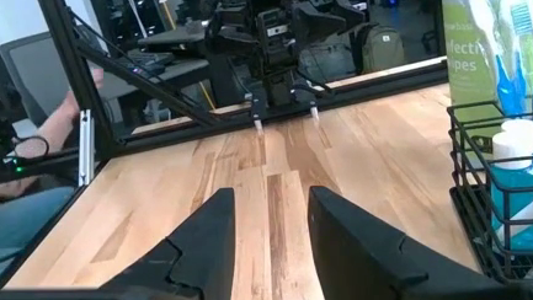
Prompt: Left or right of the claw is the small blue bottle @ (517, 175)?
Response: right

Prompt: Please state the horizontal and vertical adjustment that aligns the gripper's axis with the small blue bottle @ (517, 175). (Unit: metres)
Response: right: 0.181 m, down: 0.067 m

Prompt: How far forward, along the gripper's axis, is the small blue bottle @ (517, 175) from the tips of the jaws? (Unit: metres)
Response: 0.150 m

